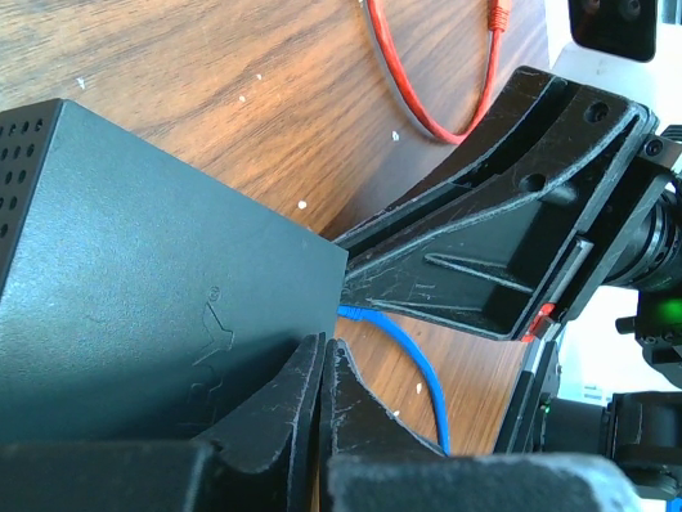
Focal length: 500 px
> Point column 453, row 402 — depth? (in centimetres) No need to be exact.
Roughly 33 cm.
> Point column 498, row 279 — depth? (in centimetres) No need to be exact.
Roughly 19 cm.
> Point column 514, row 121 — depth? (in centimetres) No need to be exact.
Roughly 20 cm.
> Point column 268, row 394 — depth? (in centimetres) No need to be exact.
Roughly 10 cm.
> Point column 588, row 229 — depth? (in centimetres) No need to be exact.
Roughly 20 cm.
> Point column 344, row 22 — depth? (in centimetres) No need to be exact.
Roughly 20 cm.
